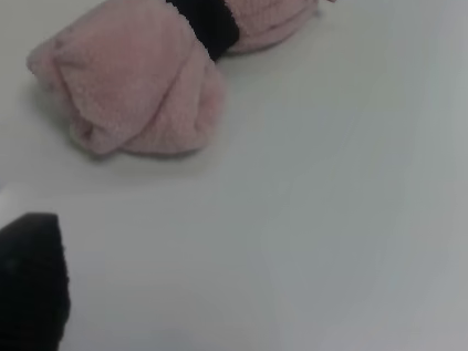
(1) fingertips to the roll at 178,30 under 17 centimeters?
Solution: no
